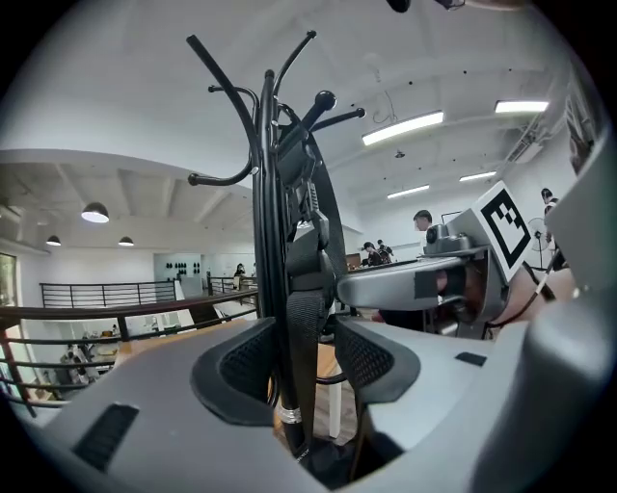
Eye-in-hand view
[INFO] sensor-to-spot at pixel (198, 129) distance: 1.04 meters.
[INFO] viewer distance to the spot at pixel (369, 302): 0.10 meters.
[INFO] range to the spot at pixel (363, 192): 4.20 meters.
